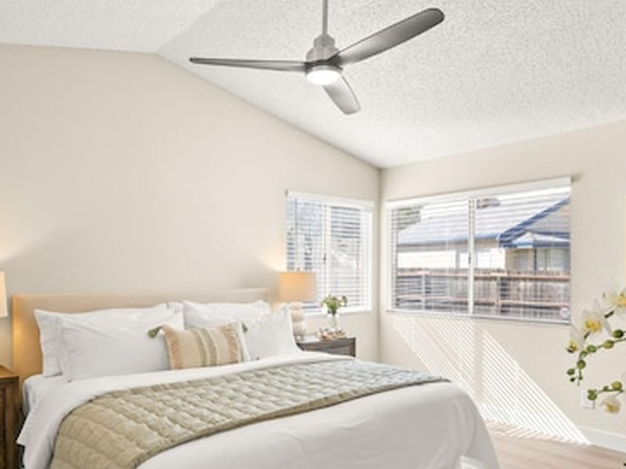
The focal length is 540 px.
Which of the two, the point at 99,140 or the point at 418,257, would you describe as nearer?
the point at 99,140

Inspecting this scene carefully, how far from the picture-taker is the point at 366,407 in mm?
2540

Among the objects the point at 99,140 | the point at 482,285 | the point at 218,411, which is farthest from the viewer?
the point at 482,285

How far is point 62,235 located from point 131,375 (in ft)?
4.05

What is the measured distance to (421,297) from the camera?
18.0 feet

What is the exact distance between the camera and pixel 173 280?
4.20 m

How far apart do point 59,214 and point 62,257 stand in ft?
0.99

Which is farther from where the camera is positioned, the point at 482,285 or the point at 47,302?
the point at 482,285

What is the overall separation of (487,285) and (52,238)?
144 inches

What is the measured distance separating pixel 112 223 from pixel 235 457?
2473mm

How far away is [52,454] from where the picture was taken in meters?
2.43

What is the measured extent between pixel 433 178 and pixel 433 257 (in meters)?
0.77

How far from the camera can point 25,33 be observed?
11.0 ft

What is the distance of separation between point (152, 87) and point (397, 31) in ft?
8.00

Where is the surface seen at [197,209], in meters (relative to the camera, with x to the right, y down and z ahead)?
(-0.97, -0.20, 4.40)

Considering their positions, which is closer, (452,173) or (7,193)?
(7,193)

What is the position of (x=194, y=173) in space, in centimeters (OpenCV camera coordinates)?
(-99, -49, 440)

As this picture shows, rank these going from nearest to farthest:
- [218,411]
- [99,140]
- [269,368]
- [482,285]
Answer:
[218,411] < [269,368] < [99,140] < [482,285]

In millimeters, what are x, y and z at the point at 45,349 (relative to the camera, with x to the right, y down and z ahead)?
(-1668, 714, 3150)

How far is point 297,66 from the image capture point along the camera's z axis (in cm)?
263

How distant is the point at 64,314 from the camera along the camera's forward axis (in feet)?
10.8

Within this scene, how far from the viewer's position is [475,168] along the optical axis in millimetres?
5047

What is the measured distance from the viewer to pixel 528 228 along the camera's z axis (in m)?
4.72
